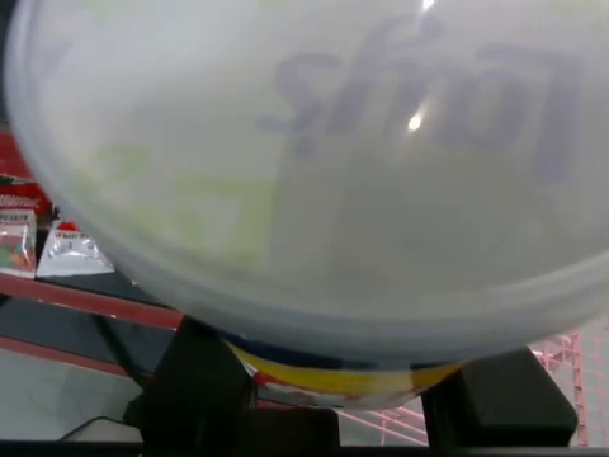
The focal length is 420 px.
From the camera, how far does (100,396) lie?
107.1 centimetres

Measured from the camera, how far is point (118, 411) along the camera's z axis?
1060 mm

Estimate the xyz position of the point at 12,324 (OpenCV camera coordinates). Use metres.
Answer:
(-0.790, 0.258, 1.097)

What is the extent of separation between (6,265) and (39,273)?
62 mm

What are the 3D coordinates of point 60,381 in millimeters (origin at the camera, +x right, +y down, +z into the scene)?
(-652, 408, 1088)

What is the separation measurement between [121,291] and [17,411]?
674 millimetres

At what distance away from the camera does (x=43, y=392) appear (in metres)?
1.078

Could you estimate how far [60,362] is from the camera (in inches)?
43.58

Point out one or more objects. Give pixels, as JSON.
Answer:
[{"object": "translucent plastic lid", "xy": [350, 165]}]

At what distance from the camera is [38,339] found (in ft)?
3.566

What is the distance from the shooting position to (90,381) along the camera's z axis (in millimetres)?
1086

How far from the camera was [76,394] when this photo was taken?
3.527 feet

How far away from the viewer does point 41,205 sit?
29.02 inches
